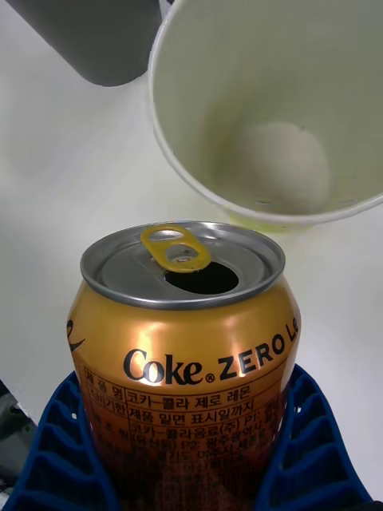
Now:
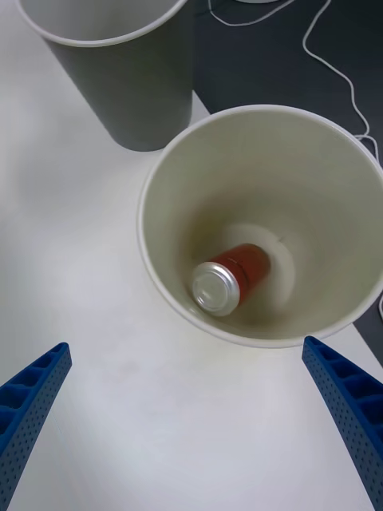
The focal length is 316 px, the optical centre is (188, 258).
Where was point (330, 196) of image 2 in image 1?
[359, 42]
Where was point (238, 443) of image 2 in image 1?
[316, 348]
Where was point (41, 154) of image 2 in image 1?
[24, 127]
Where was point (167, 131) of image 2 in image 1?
[145, 52]
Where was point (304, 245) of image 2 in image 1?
[333, 124]
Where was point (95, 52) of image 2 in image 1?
out of view
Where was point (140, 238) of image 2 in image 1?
[164, 147]
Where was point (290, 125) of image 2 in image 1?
out of view
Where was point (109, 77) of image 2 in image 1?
out of view
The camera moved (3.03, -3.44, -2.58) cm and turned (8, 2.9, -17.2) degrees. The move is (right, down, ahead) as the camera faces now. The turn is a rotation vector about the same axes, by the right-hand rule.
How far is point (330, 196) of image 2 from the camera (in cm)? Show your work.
Same point in image 1: (359, 42)
Lens distortion: small
With the camera's turn undone = (359, 42) rotated by (-8, -2.9, 17.2) degrees = (373, 156)
Disparity in x = 373 - 330 = 43 px
Pixels from centre = 373 - 188 = 185 px
Depth = (focal length · move right - pixels from centre · move ahead) / disparity = (316 · 3.03 - 185 · (-2.58)) / 43 = (957.48 - (-477.3)) / 43 = 1434.78 / 43 = 33.4 cm
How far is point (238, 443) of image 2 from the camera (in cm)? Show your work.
Same point in image 1: (316, 348)
Lens distortion: small
With the camera's turn undone = (316, 348) rotated by (-8, -2.9, 17.2) degrees = (265, 429)
Disparity in x = 265 - 238 = 27 px
Pixels from centre = 265 - 188 = 77 px
Depth = (focal length · move right - pixels from centre · move ahead) / disparity = (316 · 3.03 - 77 · (-2.58)) / 27 = (957.48 - (-198.66)) / 27 = 1156.14 / 27 = 42.8 cm
